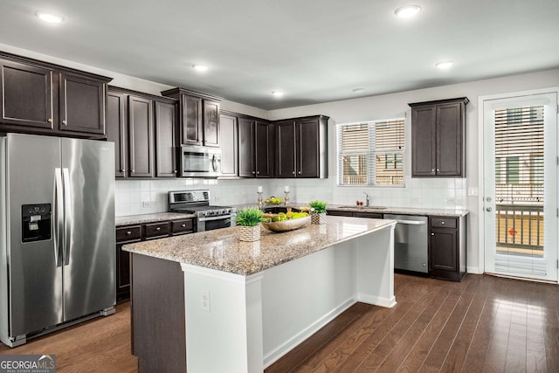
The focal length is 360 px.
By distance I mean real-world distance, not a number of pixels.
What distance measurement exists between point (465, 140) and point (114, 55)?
14.8 ft

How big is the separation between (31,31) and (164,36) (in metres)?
1.12

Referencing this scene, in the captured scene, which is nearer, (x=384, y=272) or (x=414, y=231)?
(x=384, y=272)

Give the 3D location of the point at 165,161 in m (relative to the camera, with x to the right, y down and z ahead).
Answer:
(-1.45, -0.32, 4.57)

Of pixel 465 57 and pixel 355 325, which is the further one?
pixel 465 57

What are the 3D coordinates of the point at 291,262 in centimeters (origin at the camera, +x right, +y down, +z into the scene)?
(9, 60, 286)

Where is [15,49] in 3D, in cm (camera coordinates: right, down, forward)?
(-257, -133, 350)

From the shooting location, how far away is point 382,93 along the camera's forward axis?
18.4 feet

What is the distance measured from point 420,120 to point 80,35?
4224 millimetres

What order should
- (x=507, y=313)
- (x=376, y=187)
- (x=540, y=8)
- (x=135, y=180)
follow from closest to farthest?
(x=540, y=8) → (x=507, y=313) → (x=135, y=180) → (x=376, y=187)

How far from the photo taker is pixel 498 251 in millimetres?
4832

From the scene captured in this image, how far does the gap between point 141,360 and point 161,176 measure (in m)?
2.53

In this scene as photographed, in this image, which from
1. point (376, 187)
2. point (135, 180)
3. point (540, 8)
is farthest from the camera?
point (376, 187)

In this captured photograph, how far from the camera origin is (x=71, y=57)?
3797mm

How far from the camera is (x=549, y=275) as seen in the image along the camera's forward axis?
14.8 ft

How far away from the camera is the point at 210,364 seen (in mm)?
2029

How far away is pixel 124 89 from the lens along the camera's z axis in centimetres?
410

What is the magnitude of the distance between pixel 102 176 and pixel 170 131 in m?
1.34

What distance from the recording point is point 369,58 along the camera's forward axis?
3.94 m

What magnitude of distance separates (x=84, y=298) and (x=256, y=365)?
2250 millimetres

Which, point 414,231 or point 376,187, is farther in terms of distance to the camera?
point 376,187

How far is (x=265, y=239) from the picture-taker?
2.60 m

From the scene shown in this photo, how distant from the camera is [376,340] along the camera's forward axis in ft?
9.70
